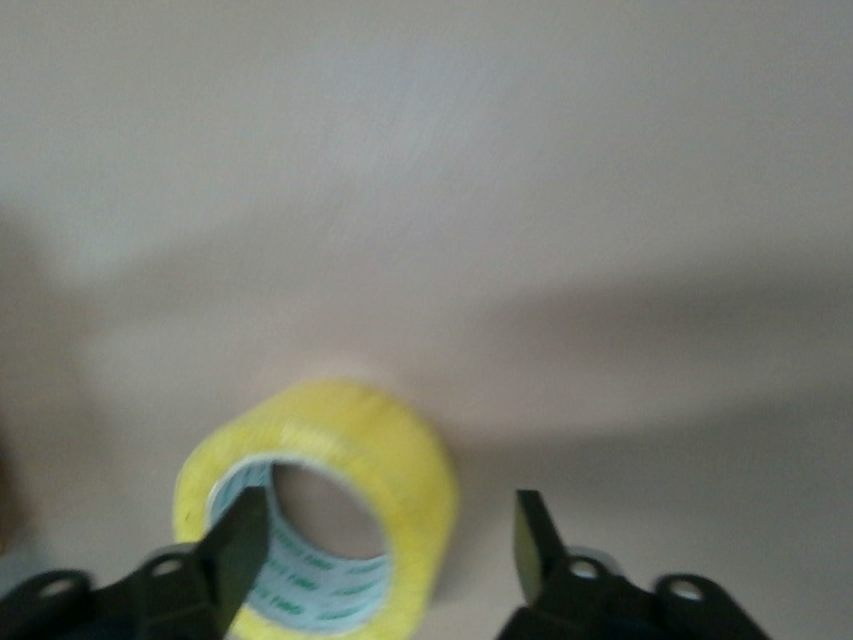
how far to the tape at column 344, row 430 from gripper tips in each direction
Use a full sentence.
My fingers reach the tape at column 344, row 430 once I move 21 millimeters to the left, 16 millimeters up and 31 millimeters forward.
